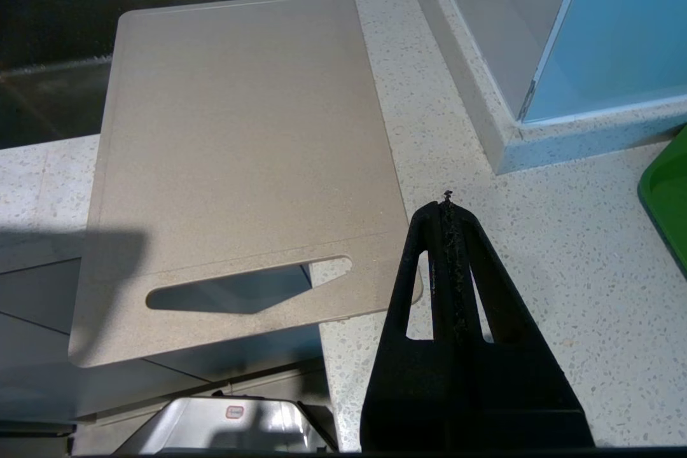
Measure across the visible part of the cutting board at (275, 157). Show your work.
True span ≈ 24.0 cm
Opposite edges: (91, 193), (387, 136)
Apparent span = sqrt((387 - 91)^2 + (193 - 136)^2) = 301 px
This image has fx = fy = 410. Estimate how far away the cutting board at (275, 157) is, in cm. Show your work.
Depth = focal length * true span / apparent span = 410 * 24.0 / 301 = 32.7 cm
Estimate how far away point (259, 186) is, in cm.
32.7
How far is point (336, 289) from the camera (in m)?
0.296
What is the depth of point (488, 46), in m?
0.323
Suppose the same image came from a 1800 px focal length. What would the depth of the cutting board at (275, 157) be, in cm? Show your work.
Depth = focal length * true span / apparent span = 1800 * 24.0 / 301 = 143.5 cm
